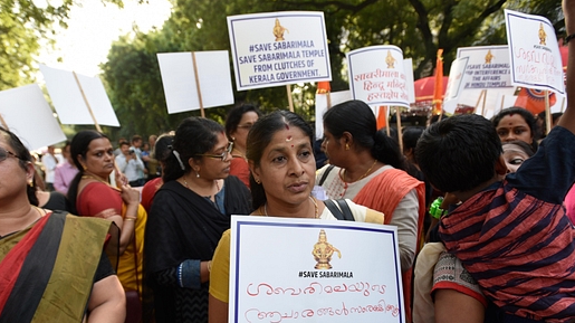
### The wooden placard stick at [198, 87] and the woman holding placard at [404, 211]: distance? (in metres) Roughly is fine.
About 1.3 meters.

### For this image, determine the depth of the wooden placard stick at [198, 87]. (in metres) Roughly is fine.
About 2.3 meters.

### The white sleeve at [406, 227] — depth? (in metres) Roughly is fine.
About 1.6 meters.

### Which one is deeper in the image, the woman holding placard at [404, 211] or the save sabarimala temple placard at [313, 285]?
The woman holding placard.

